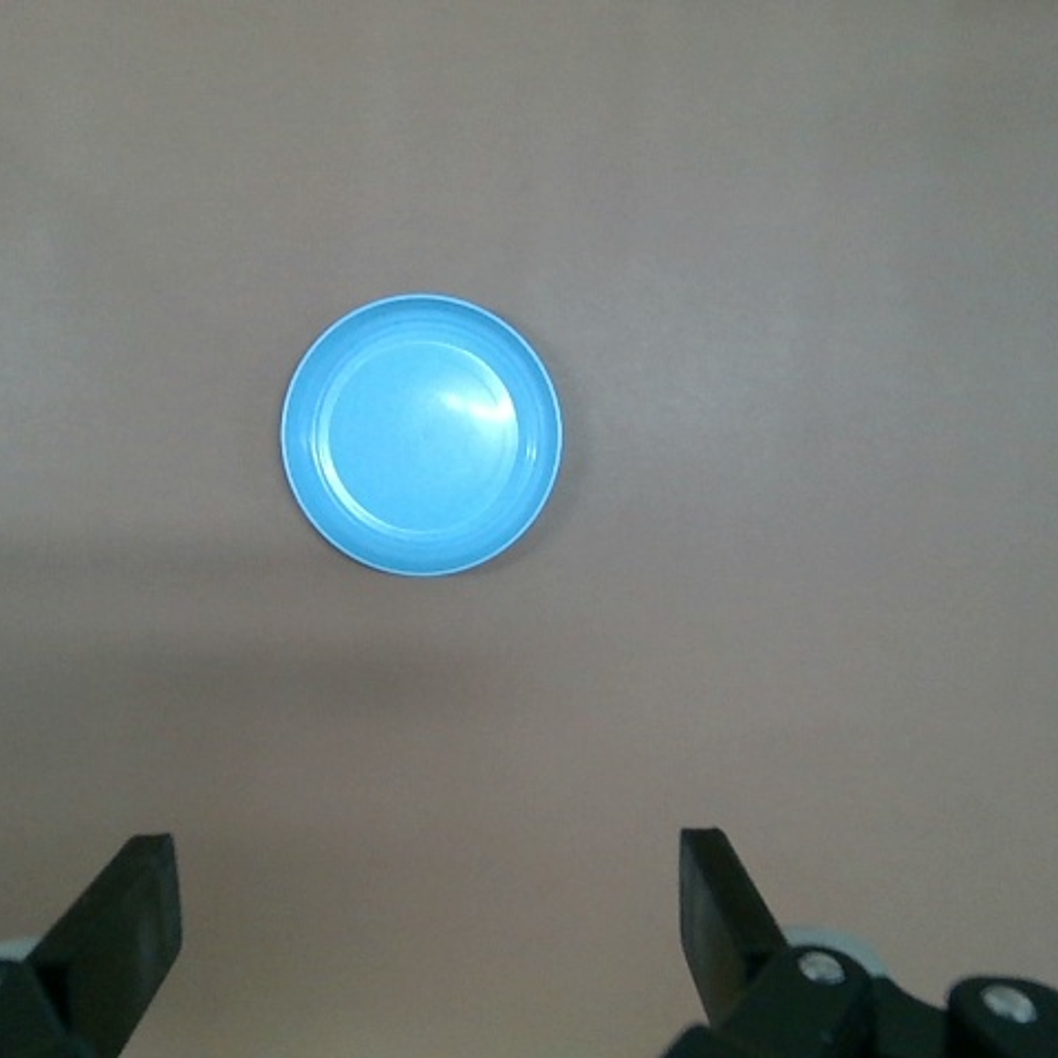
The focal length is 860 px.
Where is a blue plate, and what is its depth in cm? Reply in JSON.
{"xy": [422, 417], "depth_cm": 61.8}
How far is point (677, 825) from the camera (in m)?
0.651
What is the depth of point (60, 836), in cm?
65.8
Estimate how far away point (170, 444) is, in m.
0.627
